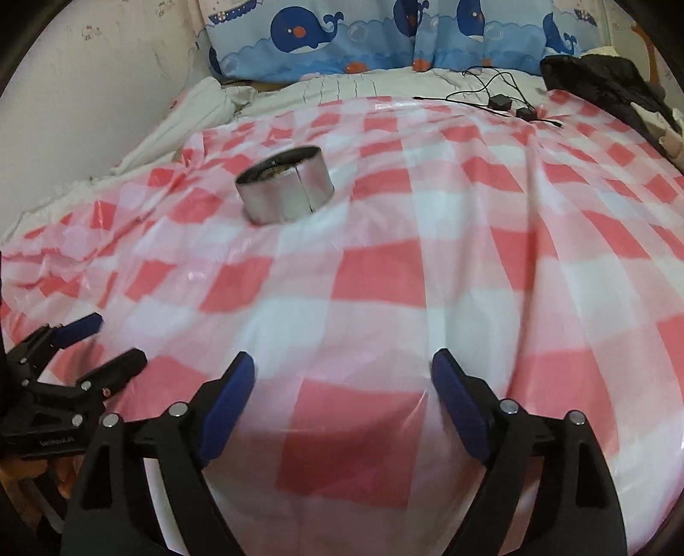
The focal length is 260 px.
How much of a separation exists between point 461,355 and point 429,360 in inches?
0.64

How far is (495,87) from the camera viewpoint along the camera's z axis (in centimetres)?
49.2

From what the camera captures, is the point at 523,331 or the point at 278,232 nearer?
the point at 523,331

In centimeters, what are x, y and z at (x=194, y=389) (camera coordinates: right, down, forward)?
(-8.7, 6.0, 12.8)

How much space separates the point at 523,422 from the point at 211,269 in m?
0.240

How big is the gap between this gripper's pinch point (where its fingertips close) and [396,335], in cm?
2.9

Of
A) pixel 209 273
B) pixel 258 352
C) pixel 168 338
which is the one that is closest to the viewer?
pixel 258 352

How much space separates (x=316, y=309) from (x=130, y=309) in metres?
0.183

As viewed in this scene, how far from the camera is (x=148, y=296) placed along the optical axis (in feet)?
0.635

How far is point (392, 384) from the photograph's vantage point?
0.116 meters

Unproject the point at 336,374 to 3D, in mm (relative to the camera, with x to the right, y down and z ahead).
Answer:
(-3, 43, 126)

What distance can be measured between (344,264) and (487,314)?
0.099 metres

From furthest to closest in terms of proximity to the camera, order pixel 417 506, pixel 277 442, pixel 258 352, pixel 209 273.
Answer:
pixel 209 273
pixel 258 352
pixel 277 442
pixel 417 506

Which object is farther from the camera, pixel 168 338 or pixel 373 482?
pixel 168 338

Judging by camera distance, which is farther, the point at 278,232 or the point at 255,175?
the point at 255,175

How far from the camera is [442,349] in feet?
0.366

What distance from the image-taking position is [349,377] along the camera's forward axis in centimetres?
12.4

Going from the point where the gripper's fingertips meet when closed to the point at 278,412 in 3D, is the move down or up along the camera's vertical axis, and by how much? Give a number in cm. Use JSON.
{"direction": "down", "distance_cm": 2.4}

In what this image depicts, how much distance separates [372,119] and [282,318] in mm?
393

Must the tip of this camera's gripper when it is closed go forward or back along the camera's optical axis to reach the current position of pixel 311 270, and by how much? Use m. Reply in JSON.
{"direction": "forward", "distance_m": 0.055}

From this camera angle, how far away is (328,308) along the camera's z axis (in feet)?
0.518

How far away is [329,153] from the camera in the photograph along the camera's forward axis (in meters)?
0.337

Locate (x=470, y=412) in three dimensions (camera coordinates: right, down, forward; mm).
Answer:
(43, 42, 74)

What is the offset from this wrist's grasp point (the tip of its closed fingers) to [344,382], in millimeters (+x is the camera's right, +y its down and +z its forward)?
(0, 10, -7)

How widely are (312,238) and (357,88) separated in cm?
67.9

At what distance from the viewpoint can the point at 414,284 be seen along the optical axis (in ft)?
0.511

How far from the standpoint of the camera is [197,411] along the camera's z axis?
0.070 m
